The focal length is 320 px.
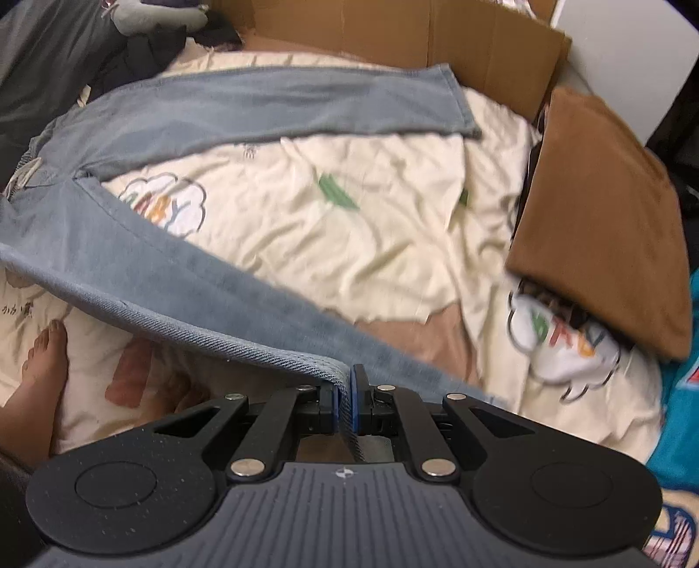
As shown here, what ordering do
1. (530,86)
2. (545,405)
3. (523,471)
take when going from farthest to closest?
(530,86)
(545,405)
(523,471)

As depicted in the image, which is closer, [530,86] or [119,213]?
[119,213]

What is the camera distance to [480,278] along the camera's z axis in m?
0.312

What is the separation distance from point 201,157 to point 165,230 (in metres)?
0.137

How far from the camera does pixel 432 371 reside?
0.896ft

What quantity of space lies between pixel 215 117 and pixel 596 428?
0.671 metres

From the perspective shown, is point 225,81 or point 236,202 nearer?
point 236,202

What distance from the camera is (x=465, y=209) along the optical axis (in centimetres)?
35.1

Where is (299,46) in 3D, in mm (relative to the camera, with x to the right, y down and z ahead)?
(-111, -619, 638)

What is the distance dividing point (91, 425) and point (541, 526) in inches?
14.72

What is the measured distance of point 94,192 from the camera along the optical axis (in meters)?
0.355

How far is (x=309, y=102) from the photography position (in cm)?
45.4

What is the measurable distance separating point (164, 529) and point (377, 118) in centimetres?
50.3

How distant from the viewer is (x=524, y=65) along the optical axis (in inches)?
15.00

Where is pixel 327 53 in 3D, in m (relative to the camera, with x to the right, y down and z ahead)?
(-0.039, -0.570, 0.619)

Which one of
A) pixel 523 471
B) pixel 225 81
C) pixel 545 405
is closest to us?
pixel 523 471

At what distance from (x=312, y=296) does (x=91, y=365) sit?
0.854ft

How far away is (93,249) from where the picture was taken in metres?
0.324

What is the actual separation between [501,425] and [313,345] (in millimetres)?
223

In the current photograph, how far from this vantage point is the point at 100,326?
0.284 metres

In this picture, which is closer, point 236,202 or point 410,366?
point 410,366

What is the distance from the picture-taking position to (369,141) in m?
0.415

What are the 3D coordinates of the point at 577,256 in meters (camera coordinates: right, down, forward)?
(0.241, -0.036, 0.267)
